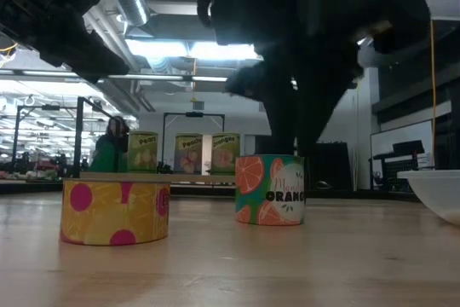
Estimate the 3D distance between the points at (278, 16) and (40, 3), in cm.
26.9
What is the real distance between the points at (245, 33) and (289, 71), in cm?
5.6
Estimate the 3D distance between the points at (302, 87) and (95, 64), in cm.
23.2
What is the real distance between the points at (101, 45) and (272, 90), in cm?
19.9
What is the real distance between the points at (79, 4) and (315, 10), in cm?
28.9
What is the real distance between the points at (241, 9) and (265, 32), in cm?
4.5
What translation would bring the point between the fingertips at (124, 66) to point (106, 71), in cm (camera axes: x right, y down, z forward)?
-2.5, 0.3, 0.9
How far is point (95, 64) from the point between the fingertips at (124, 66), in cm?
3.1
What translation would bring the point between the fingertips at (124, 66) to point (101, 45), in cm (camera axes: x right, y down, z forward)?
-2.0, -1.8, -1.6
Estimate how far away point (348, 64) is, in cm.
20.9
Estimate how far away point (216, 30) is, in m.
0.229
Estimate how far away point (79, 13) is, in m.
0.357
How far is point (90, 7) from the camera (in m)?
0.372
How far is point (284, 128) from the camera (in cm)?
25.3
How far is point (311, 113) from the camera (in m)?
0.220
